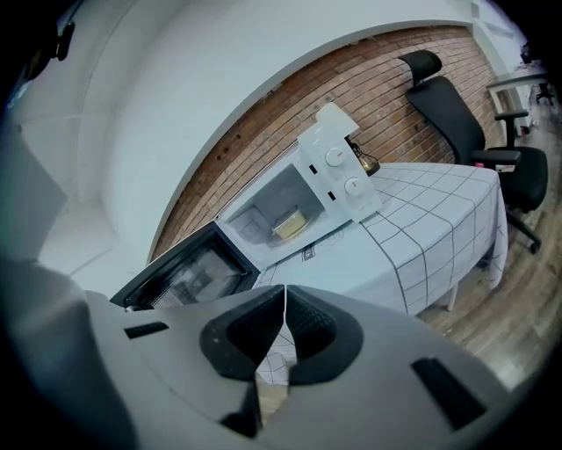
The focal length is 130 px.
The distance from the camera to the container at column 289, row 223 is 42 cm.
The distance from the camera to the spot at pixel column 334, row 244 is 33 cm.
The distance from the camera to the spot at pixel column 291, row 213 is 45 cm.
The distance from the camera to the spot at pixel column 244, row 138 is 71 cm.
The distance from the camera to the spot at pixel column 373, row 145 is 59 cm.
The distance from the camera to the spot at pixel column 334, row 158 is 24 cm.
